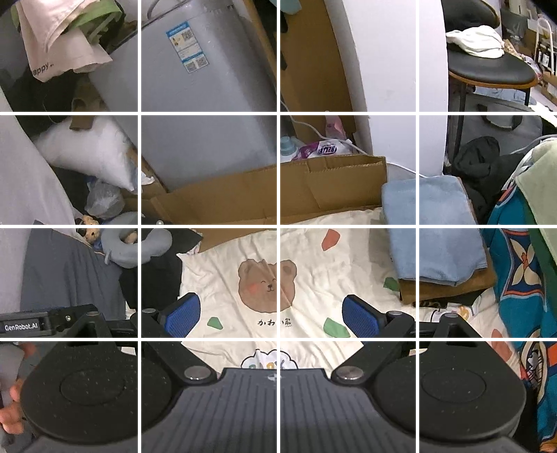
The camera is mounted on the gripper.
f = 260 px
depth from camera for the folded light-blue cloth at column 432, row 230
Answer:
~54.8 cm
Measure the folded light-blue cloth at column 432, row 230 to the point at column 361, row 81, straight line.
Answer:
~40.4 cm
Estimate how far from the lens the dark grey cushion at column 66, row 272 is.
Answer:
~67.7 cm
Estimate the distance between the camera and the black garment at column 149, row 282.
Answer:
~84.6 cm
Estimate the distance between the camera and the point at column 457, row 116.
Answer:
~64.7 cm
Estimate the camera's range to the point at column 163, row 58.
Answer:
~53.3 cm
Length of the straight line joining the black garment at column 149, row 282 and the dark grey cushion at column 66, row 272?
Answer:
~33.2 cm
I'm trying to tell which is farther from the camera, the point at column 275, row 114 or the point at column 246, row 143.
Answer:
the point at column 275, row 114
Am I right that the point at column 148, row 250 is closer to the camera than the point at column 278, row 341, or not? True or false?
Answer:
false
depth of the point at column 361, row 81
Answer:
~52.0 cm
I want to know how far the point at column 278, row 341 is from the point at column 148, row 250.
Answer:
~56.7 cm
